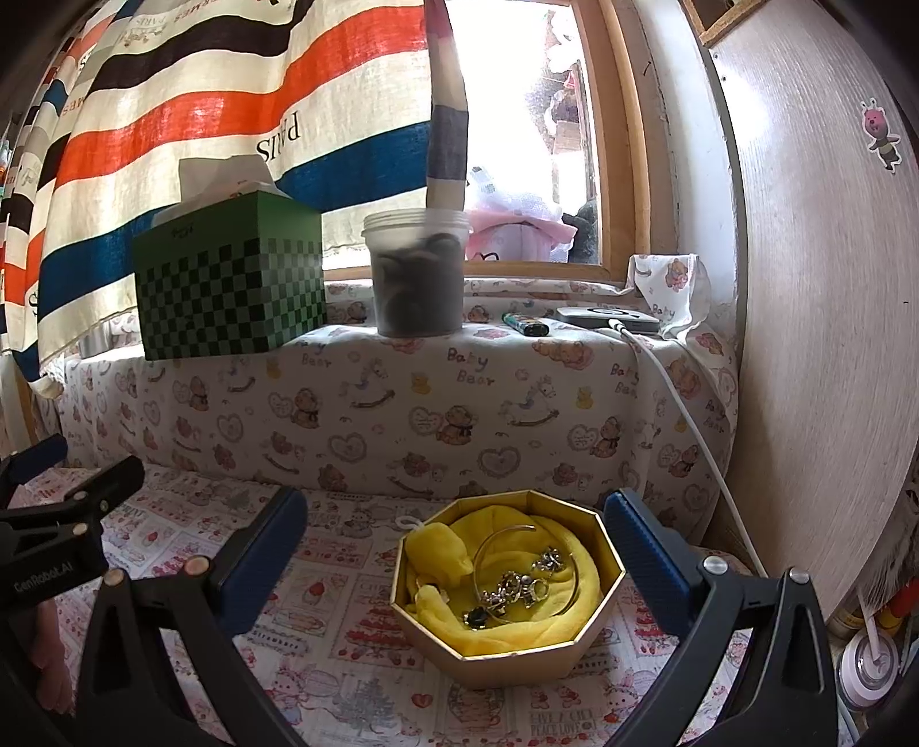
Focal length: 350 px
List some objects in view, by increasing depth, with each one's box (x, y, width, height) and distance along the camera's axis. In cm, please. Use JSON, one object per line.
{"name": "gold octagonal box", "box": [390, 491, 234, 198], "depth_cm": 11.8}
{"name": "silver charm bracelet", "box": [462, 525, 118, 105], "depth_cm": 17.5}
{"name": "yellow cloth", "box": [406, 505, 195, 151], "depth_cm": 17.9}
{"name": "green checkered tissue box", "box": [132, 192, 194, 168], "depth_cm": 22.7}
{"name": "clear plastic bucket", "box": [362, 209, 108, 128], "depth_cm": 26.0}
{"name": "black electronic device", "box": [555, 307, 105, 28], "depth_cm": 28.2}

